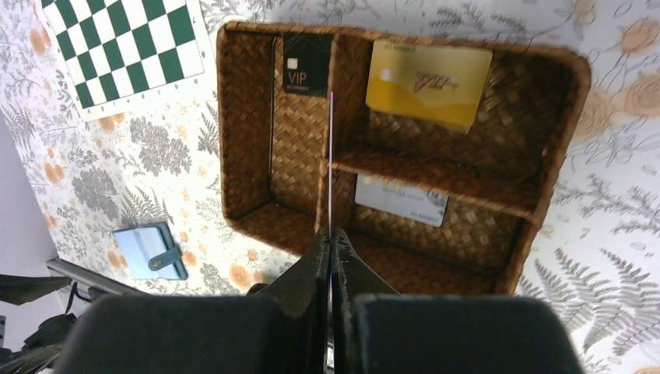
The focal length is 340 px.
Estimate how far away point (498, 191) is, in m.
0.232
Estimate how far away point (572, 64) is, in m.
0.172
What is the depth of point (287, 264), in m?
0.436
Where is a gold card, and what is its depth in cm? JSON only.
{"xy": [427, 78], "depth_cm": 25.8}
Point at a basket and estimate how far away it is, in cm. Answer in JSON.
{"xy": [491, 167], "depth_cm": 27.7}
